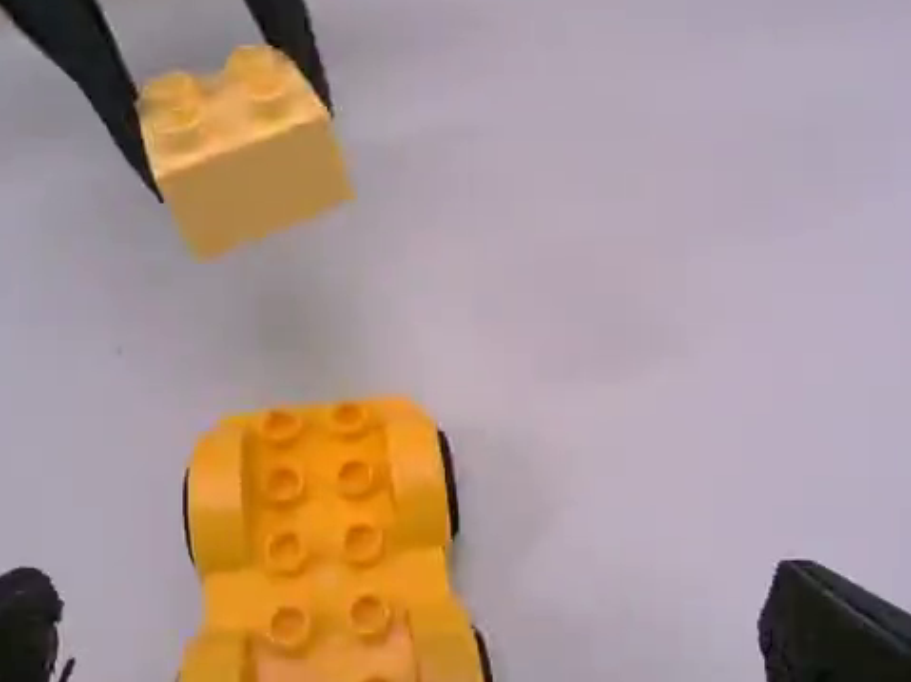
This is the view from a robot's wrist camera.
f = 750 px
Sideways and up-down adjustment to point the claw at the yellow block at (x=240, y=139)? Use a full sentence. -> For the TCP to aim directly at the yellow block at (x=240, y=139), the required in-plane correction is 3.0 centimetres left and 4.7 centimetres up.
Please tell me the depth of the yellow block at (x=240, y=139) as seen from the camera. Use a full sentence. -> From where the picture was taken, the yellow block at (x=240, y=139) is about 12.8 centimetres away.
